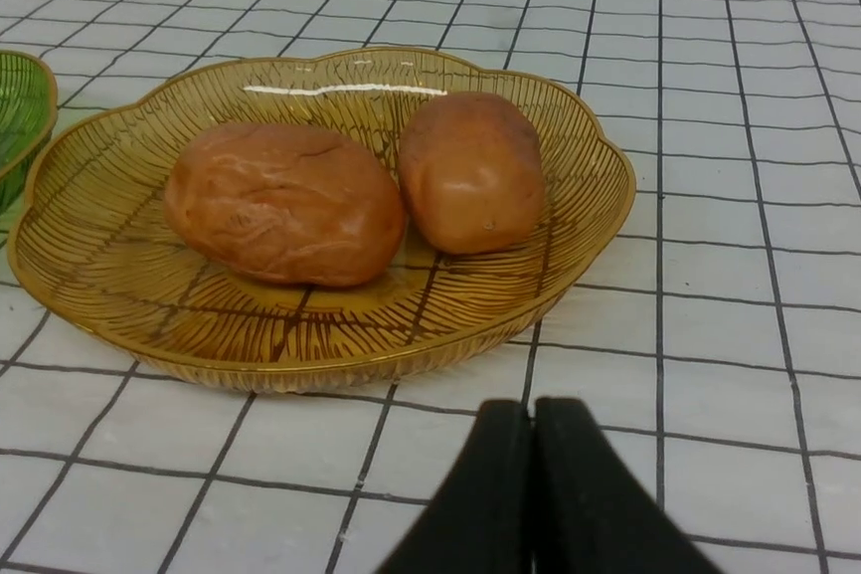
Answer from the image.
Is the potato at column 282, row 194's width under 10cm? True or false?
true

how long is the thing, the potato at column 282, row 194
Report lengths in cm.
Tip to tip, the potato at column 282, row 194 measures about 9.3cm.

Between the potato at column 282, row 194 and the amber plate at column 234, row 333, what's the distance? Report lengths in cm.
The real-world distance between the potato at column 282, row 194 and the amber plate at column 234, row 333 is approximately 6.0cm.

